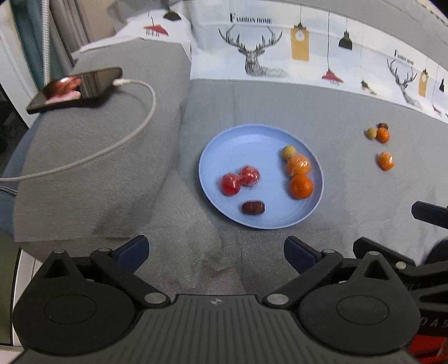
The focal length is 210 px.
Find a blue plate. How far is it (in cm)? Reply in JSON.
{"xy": [243, 140], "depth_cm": 36.6}
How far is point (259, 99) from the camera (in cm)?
45.6
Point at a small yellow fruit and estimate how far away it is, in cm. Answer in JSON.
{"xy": [289, 152], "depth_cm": 33.8}
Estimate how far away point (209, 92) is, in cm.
46.8
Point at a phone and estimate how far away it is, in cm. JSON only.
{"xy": [73, 88], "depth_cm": 21.3}
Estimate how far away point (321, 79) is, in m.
0.51
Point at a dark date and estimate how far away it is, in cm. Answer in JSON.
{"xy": [253, 208], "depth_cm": 28.9}
